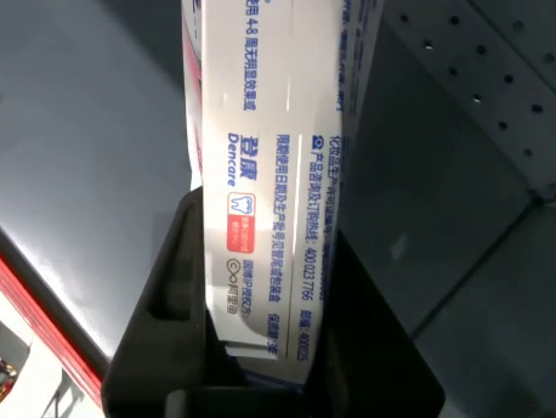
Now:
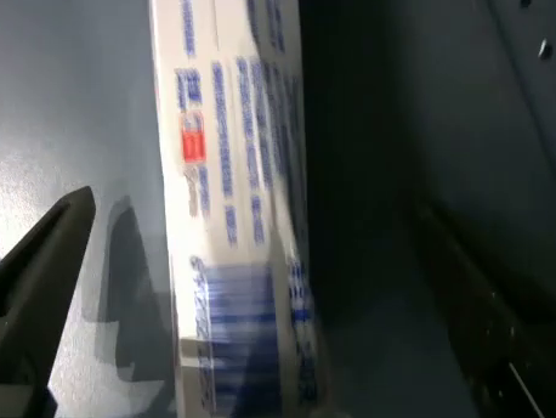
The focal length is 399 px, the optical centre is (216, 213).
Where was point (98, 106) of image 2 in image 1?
out of view
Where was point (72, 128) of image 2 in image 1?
out of view
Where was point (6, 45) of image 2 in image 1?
out of view
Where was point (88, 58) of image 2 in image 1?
out of view
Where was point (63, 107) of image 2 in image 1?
out of view
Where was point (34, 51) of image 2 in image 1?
out of view
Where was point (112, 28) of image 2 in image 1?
out of view
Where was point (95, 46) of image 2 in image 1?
out of view
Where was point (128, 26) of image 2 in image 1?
out of view
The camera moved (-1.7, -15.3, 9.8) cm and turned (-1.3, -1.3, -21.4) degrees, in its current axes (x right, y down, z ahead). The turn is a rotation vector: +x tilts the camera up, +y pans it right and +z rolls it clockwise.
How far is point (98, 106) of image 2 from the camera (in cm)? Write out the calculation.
In image 1: out of view, so can't triangulate
Depth by eye: about 15.3 cm
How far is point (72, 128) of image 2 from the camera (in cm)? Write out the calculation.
In image 1: out of view, so can't triangulate
Depth by eye: about 15.2 cm
